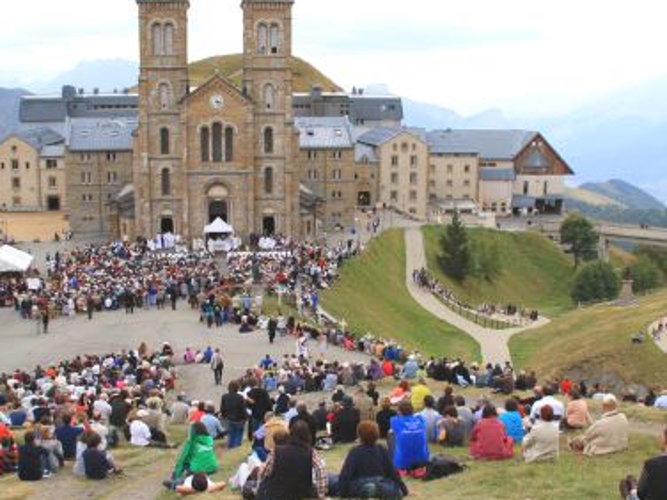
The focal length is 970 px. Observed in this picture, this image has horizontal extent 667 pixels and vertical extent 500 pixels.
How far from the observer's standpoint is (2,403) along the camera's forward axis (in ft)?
79.9

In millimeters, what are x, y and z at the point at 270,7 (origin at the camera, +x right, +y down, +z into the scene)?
(-4390, -16894, 67823)

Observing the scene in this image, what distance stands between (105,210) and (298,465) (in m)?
68.4

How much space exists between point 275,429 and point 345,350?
72.6 feet

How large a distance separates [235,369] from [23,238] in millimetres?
46807

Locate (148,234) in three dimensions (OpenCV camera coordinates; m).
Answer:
(-12.86, -1.04, 67.47)

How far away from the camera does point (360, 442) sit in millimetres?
14594

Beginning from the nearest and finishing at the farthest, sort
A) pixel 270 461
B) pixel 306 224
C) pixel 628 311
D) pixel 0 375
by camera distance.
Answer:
pixel 270 461 < pixel 0 375 < pixel 628 311 < pixel 306 224

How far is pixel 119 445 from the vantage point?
70.8ft

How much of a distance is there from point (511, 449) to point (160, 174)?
5284 cm

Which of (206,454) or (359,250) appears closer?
(206,454)

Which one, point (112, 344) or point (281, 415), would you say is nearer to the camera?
point (281, 415)

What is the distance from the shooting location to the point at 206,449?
17173 millimetres

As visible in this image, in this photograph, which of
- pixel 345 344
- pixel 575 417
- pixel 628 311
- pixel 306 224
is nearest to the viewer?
pixel 575 417

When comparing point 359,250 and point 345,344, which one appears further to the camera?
point 359,250

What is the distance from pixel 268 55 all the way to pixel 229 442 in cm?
5060

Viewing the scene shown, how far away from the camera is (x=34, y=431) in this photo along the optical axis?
18698mm

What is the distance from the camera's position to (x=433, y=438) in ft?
62.4

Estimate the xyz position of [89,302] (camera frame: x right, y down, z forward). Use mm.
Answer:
(-11167, 2398, 44558)

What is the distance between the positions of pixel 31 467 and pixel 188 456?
325 centimetres

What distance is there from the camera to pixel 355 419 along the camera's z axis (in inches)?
745

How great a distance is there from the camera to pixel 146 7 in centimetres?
6617

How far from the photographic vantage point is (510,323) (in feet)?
211
